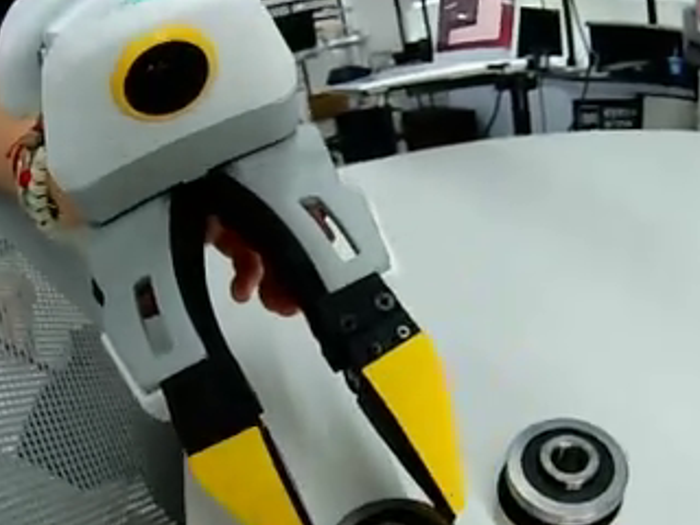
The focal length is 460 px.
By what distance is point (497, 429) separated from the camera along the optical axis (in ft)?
0.54

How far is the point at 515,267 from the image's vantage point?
28.1 centimetres

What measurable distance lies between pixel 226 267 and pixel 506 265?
21.7 cm

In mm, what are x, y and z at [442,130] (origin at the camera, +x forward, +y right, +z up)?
(2619, 519, 801)

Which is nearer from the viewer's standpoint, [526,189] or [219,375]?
[219,375]

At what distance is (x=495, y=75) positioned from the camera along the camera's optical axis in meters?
0.69

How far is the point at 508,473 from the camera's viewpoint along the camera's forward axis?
12.6cm

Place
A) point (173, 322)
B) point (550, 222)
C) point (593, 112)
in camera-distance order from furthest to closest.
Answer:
point (593, 112)
point (550, 222)
point (173, 322)

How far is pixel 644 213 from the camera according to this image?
1.124ft

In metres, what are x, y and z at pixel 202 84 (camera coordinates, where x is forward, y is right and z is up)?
(0.118, -0.040, 0.051)

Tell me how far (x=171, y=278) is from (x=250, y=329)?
14.8 cm

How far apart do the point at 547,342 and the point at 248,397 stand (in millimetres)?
156

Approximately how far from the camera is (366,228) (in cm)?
13.9

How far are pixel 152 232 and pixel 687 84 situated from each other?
2.64 m

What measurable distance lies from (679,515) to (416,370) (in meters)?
0.11

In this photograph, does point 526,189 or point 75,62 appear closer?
point 75,62

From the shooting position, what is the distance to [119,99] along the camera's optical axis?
4.18 inches

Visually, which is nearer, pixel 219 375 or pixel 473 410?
pixel 219 375

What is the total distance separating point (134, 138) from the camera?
0.12 metres

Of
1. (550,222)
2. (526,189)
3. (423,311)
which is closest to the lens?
(423,311)

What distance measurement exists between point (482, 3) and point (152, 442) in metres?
0.81

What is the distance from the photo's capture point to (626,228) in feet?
1.04

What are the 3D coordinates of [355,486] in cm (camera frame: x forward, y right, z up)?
(15.3, 0.1, -8.1)
